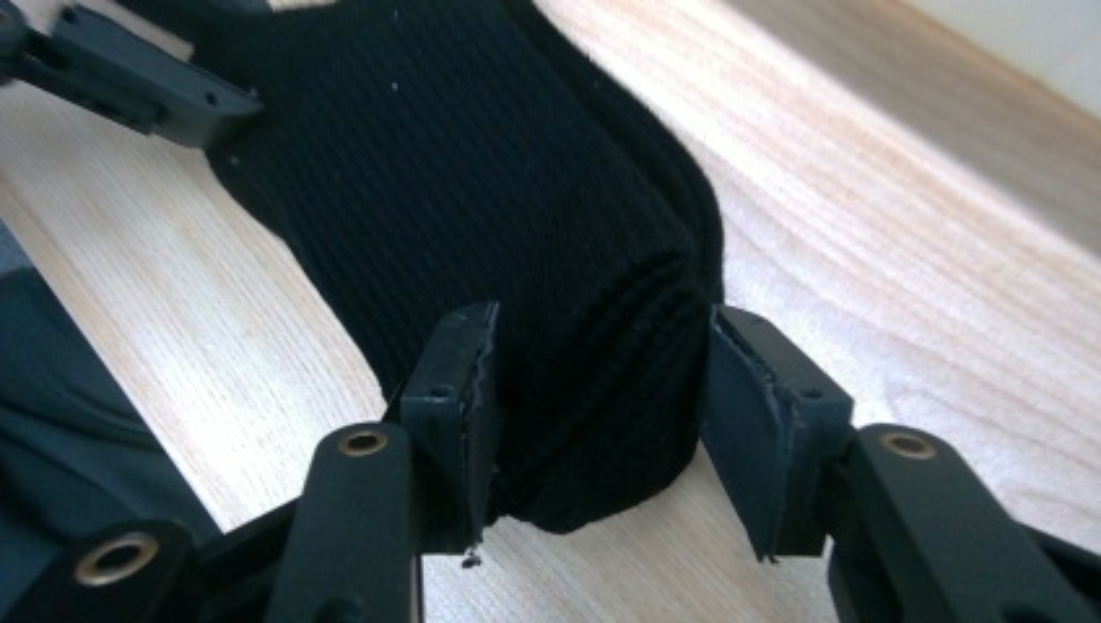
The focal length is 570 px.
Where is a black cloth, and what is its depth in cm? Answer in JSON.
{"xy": [460, 175], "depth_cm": 12.8}
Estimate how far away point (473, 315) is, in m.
0.096
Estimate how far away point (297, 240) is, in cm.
14.0
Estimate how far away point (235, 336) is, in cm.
15.2
